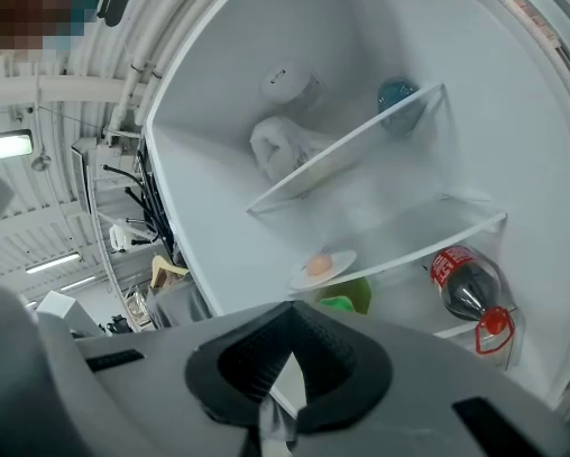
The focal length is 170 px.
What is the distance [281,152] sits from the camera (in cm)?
39.3

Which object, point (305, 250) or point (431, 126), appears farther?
point (305, 250)

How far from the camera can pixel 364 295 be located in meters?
0.387

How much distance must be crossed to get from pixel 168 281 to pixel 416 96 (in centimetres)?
85.3

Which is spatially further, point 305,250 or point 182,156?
point 305,250

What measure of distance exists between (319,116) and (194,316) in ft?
2.420

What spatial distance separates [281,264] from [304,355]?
0.930 ft

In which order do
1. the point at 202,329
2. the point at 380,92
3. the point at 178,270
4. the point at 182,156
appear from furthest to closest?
1. the point at 178,270
2. the point at 182,156
3. the point at 380,92
4. the point at 202,329

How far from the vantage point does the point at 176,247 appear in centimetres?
55.2

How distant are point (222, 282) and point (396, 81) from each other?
447 mm

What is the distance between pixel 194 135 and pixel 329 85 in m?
0.346

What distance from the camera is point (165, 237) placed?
590mm

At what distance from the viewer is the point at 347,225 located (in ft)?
1.696

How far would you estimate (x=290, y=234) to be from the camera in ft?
1.456

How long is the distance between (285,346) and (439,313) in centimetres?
56.2

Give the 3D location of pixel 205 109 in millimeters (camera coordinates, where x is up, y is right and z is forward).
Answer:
(235, -160, 280)

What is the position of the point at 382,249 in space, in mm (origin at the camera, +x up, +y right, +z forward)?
(-67, 295, 470)

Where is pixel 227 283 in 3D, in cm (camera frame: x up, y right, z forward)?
(-9.0, -9.5, 26.6)

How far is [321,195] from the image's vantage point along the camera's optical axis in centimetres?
54.0

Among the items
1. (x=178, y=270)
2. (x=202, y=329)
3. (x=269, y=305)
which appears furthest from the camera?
(x=178, y=270)

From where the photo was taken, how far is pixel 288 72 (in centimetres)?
26.4

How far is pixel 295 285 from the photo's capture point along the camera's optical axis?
0.353m
